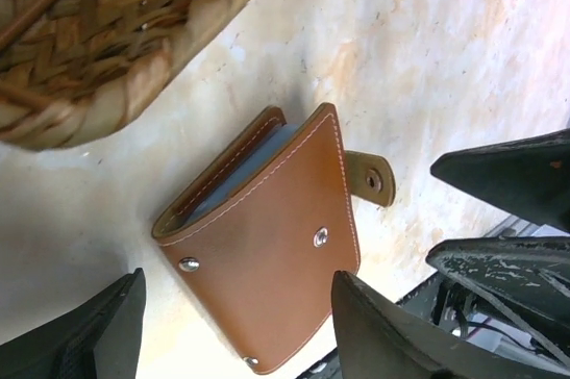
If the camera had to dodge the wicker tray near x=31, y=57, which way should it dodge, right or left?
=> right
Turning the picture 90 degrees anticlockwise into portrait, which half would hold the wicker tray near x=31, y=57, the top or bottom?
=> bottom
